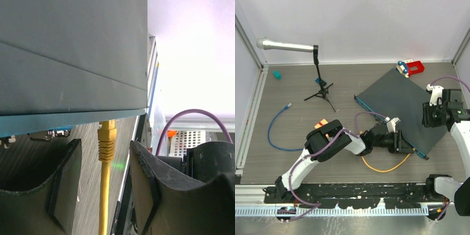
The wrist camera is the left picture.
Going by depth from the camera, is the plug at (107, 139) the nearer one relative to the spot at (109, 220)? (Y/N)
Y
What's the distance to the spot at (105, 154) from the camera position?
Approx. 139 mm
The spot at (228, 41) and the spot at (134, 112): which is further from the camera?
The spot at (228, 41)
